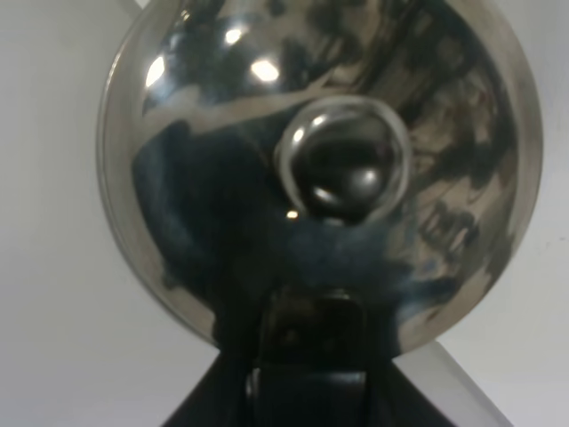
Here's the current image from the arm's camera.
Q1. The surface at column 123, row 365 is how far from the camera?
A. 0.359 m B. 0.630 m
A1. A

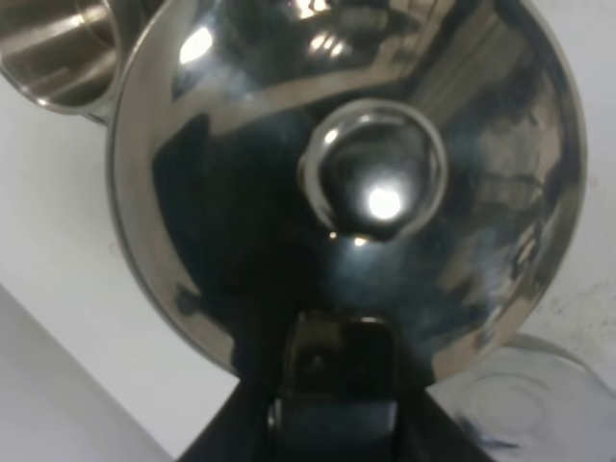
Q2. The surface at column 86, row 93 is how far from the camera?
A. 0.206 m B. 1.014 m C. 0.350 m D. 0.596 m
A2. A

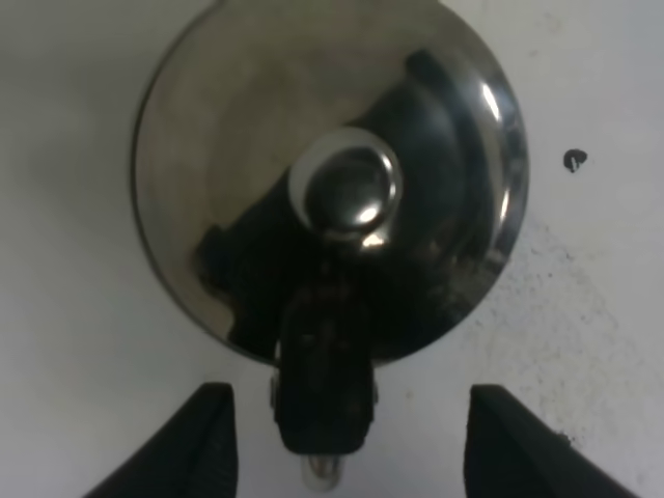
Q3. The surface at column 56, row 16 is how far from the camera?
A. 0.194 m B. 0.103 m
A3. A

